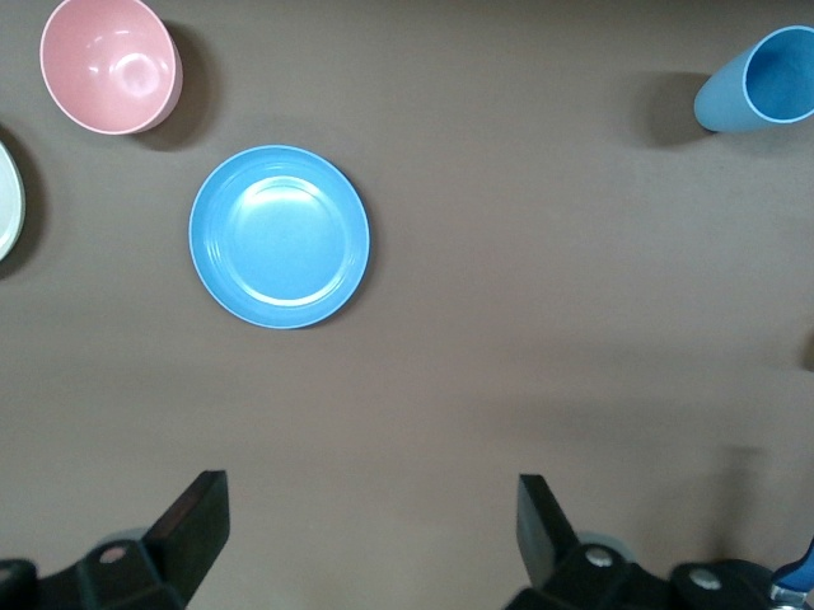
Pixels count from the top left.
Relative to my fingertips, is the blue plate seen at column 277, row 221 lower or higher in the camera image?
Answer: higher
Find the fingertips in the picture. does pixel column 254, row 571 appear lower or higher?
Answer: lower
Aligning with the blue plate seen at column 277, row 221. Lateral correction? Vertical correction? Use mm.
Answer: 132 mm to the left and 109 mm up
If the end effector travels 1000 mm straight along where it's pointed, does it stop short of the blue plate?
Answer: no
